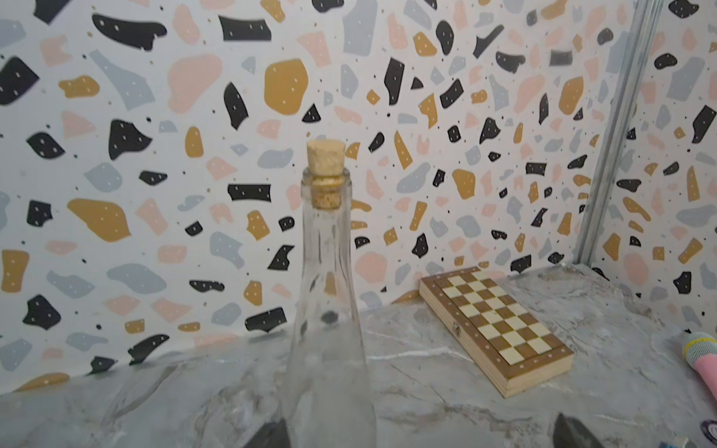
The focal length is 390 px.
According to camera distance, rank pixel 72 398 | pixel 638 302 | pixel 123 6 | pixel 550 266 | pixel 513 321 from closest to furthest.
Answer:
pixel 123 6
pixel 72 398
pixel 513 321
pixel 638 302
pixel 550 266

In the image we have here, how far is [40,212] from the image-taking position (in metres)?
0.488

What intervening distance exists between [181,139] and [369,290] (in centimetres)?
34.6

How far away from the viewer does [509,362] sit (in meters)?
0.504

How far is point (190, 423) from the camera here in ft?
1.579

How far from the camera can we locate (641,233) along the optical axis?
69.7cm

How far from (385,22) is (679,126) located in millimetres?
544

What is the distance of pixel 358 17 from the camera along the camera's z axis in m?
0.509

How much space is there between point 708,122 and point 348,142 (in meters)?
0.593

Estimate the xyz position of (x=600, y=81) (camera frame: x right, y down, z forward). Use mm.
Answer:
(457, -253, 670)

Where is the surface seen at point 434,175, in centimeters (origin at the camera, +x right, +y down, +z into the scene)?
(12.9, -7.3, 63.3)

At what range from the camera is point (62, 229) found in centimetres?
50.1

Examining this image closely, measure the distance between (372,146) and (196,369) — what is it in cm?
36.1

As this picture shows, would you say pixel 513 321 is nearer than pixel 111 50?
No

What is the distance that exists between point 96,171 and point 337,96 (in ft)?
0.928

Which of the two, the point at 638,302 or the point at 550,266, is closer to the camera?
the point at 638,302

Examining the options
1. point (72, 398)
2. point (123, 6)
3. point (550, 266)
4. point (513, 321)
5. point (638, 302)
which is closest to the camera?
point (123, 6)

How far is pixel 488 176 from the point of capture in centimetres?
66.9

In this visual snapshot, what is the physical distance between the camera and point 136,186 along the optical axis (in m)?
0.508

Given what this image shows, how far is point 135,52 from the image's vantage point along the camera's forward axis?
1.505 ft

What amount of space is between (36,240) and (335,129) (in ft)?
1.151

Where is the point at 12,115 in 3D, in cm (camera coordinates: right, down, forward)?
(-33.3, -10.2, 44.9)

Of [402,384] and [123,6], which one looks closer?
[123,6]
